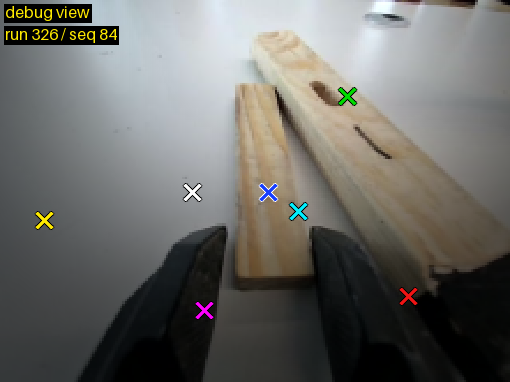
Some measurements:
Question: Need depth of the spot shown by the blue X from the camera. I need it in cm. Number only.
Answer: 10.7

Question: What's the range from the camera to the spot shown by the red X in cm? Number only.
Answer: 8.0

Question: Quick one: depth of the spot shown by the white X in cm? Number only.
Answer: 13.2

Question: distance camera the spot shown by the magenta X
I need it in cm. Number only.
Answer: 7.3

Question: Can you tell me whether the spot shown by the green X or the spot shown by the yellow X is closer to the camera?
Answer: spot shown by the yellow X

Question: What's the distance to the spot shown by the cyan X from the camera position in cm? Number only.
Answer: 10.1

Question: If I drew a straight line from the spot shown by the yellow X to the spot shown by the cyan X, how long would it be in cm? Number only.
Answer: 12.0

